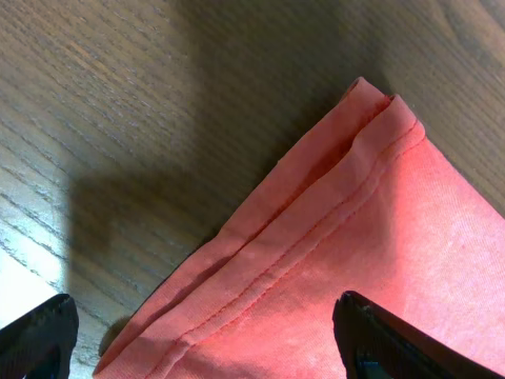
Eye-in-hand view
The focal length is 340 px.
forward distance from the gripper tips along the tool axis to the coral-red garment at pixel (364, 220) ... 5.4 cm.
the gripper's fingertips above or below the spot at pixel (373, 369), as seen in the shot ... Above.
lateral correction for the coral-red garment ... Right.
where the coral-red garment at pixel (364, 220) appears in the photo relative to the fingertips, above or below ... Above.
